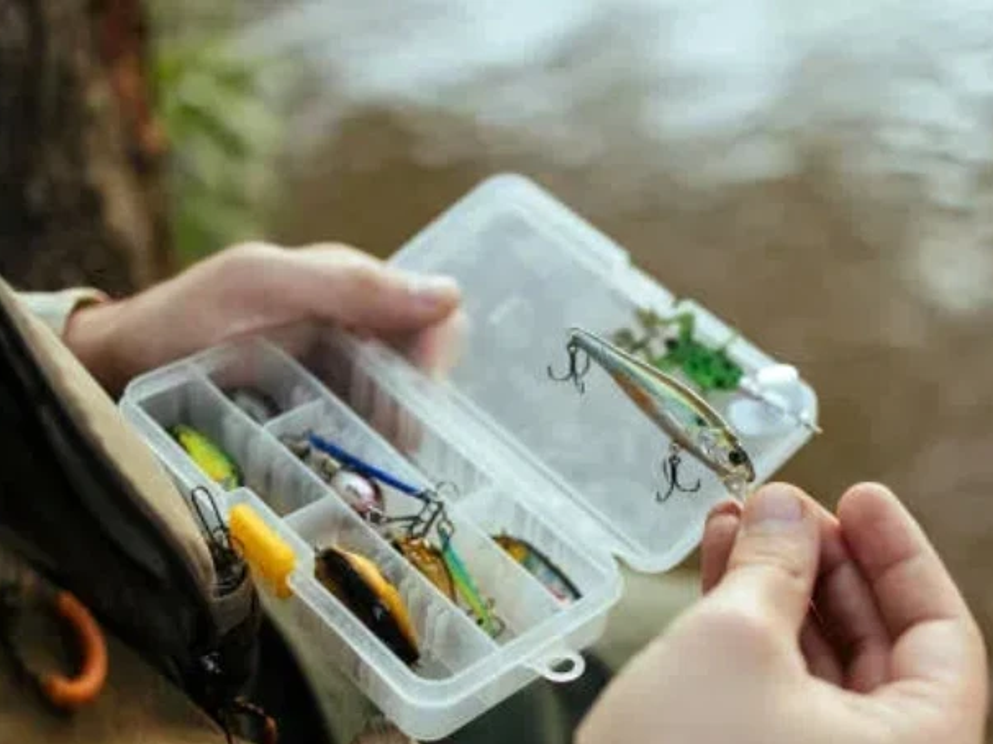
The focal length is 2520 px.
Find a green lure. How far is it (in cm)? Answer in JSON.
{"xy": [469, 587], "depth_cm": 78.1}
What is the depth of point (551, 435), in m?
0.833
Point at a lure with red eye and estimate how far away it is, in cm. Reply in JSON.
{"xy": [369, 598], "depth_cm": 75.2}
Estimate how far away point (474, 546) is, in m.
0.790
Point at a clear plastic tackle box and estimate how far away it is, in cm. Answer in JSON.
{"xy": [466, 456], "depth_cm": 81.8}
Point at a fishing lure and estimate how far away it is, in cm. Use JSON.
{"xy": [666, 413], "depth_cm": 79.8}
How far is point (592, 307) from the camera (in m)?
0.865
